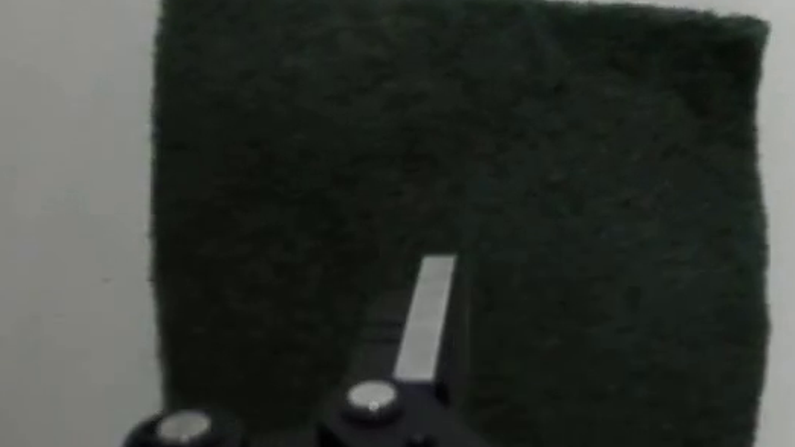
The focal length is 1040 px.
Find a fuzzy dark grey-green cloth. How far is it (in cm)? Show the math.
Position in the image: (503, 128)
Endpoints: (152, 221), (764, 278)
Size in the image = sqrt((764 - 152)^2 + (278 - 221)^2) = 615 px
True size ≈ 11.8 cm
Depth = focal length * true size / size in the image = 1040 * 11.8 / 615 = 20.0 cm
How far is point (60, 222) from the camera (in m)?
0.213
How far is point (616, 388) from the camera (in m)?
0.208
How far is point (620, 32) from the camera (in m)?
0.203
